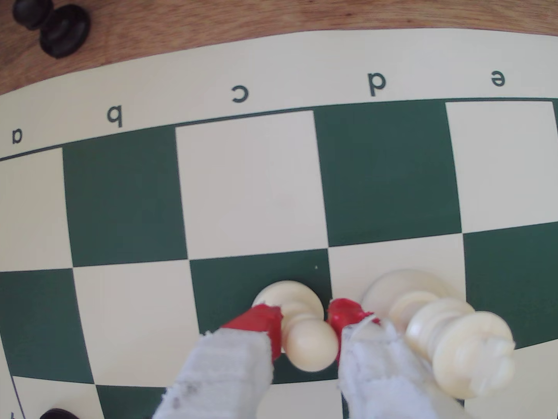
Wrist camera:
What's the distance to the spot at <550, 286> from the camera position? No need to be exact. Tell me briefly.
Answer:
The spot at <550, 286> is at a depth of 0.12 metres.
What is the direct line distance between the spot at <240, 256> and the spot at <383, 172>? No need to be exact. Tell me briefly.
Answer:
Measured in 3D, the distance from the spot at <240, 256> to the spot at <383, 172> is 0.04 metres.
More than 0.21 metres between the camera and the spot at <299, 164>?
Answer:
no
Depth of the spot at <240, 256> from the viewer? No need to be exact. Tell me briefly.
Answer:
In this image, the depth of the spot at <240, 256> is roughly 0.13 metres.
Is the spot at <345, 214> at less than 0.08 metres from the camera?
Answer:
no
